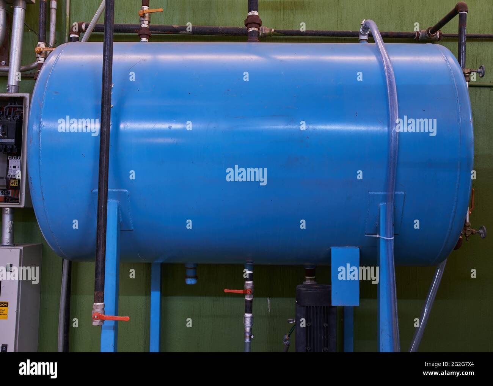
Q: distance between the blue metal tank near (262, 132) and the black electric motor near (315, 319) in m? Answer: About 0.87 m.
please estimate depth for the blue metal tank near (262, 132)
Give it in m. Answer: About 1.88 m.
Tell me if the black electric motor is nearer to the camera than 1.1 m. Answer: No.
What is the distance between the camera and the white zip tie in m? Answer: About 1.89 m.
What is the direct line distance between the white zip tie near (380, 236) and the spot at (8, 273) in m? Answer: About 1.87 m.
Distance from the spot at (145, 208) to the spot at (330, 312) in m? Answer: About 0.94 m.
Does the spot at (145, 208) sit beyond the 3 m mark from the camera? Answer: No.
